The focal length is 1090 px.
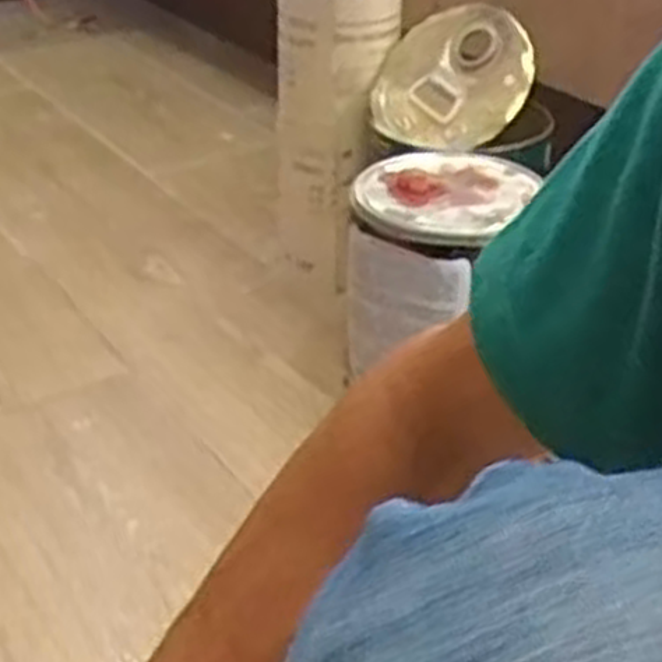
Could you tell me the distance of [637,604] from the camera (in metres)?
0.17

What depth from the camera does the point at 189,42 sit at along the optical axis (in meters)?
1.81

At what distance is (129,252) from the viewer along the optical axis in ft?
4.00

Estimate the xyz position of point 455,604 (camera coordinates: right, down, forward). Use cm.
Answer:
(2.1, 4.6, 18.7)

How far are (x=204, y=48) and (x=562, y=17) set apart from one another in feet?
2.97

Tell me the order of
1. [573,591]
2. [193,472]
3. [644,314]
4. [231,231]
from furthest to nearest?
[231,231]
[193,472]
[644,314]
[573,591]

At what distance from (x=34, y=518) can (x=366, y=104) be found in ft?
1.58

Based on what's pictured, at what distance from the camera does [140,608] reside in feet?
2.48

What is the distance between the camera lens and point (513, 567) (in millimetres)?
186

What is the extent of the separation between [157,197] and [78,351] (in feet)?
1.24

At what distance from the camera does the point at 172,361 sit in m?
1.01

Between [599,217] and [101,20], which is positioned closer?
[599,217]

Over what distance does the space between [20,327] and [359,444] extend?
2.309ft

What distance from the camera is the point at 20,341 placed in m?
1.05

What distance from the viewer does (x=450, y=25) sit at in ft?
3.27

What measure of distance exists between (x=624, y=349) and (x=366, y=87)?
0.75 m

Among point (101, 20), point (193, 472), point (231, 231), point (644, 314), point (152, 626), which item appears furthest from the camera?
point (101, 20)

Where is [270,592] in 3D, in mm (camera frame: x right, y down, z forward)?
(-24, 106, 458)

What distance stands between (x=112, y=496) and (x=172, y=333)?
9.29 inches

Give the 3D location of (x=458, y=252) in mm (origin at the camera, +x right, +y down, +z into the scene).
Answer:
(92, -57, 774)

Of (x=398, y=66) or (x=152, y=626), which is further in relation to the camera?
(x=398, y=66)

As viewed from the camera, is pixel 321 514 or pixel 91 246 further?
pixel 91 246

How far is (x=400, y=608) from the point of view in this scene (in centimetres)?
19.3
